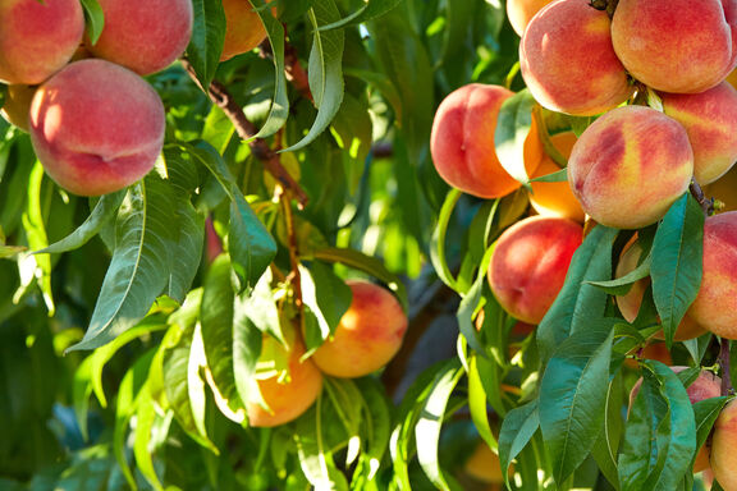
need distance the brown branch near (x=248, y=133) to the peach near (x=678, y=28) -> Around 34cm.
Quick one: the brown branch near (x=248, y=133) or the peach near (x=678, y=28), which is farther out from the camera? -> The brown branch is further.
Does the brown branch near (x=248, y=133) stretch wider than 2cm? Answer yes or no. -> No.
